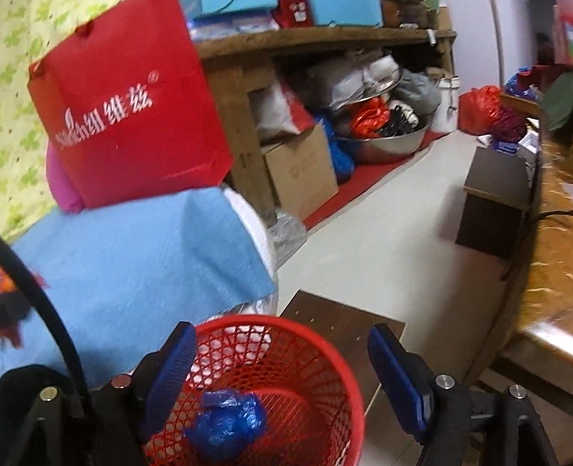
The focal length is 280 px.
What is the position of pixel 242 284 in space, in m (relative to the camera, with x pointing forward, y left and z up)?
(0.342, 0.055, -0.064)

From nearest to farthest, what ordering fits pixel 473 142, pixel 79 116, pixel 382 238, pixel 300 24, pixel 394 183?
1. pixel 79 116
2. pixel 300 24
3. pixel 382 238
4. pixel 394 183
5. pixel 473 142

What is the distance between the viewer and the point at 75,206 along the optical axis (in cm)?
52.9

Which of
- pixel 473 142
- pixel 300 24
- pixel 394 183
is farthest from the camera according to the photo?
pixel 473 142

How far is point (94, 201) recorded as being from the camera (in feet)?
1.556

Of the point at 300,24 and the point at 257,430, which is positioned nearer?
the point at 257,430

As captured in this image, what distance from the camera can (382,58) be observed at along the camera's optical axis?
3.163 ft

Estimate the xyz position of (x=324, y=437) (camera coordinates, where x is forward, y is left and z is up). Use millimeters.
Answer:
(273, -49, -251)

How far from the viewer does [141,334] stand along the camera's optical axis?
26.9cm

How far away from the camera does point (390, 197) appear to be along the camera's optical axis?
102.7cm

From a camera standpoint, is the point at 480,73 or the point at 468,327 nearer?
the point at 468,327

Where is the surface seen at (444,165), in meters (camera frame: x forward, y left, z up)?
(1.144, -0.752, 0.330)

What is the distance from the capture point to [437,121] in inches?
54.23

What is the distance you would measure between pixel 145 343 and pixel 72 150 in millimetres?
371

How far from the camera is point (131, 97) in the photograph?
311 millimetres

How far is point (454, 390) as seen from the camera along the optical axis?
0.064 m

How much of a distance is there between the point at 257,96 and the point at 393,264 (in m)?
0.622

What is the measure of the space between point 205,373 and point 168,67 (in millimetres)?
404

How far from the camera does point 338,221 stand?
986mm

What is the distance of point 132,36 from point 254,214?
1.116 feet

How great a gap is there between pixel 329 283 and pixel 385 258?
188mm

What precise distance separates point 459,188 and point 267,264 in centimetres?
97.7

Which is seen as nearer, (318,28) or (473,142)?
(318,28)
